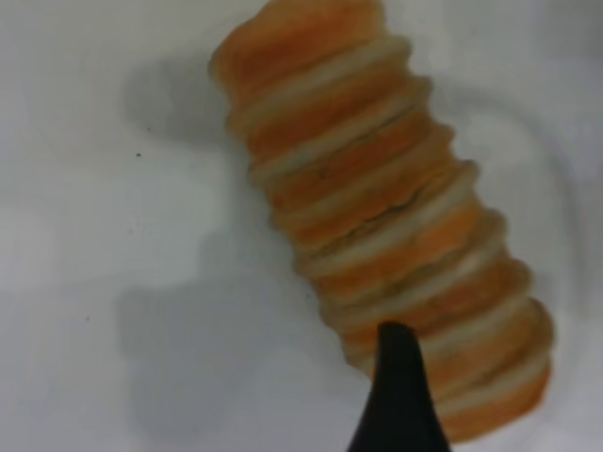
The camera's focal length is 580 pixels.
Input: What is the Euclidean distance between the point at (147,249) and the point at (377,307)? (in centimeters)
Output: Roughly 8.5 centimeters.
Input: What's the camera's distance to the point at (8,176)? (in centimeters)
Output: The camera is 19.5 centimeters from the point at (8,176).
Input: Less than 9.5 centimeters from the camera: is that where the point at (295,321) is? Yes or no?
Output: no
